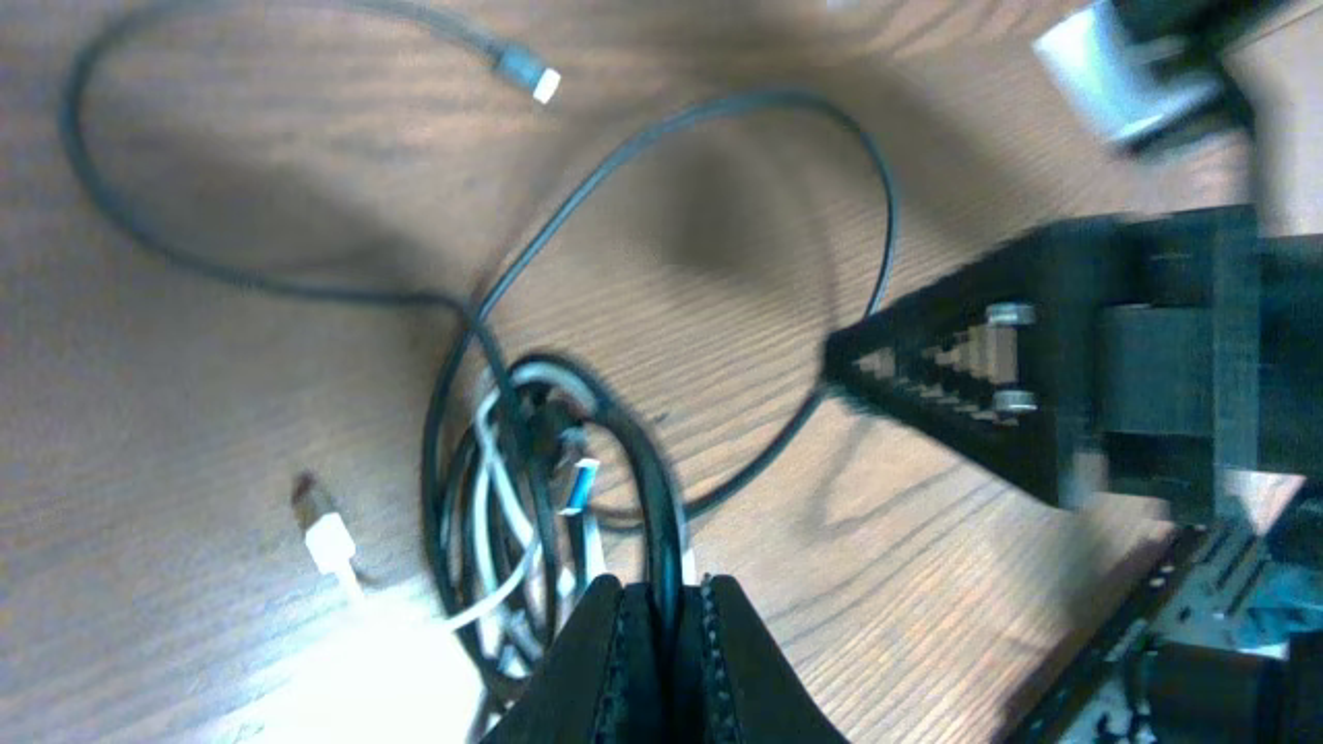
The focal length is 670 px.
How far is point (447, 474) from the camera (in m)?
0.26
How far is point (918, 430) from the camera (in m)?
0.18
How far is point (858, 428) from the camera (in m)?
0.36
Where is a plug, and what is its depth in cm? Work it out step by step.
Location: (521, 65)
Edge pixels: (500, 52), (554, 89)
Apparent size = sqrt((554 - 500)^2 + (89 - 52)^2) = 65 px
True size ≈ 2.8 cm
Depth = focal length * true size / apparent size = 670 * 2.8 / 65 = 28.9 cm
